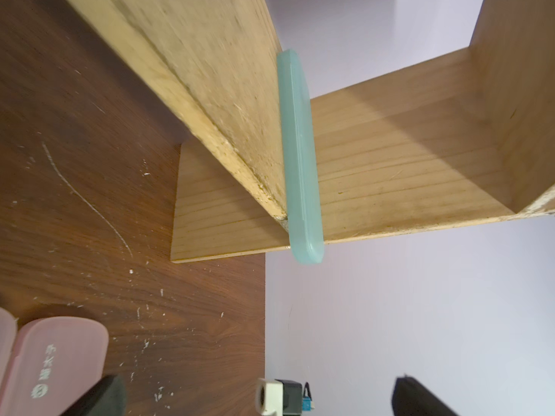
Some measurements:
<question>The gripper tips — how far from the pink case near (59, 347)?</question>
<answer>23.5cm</answer>
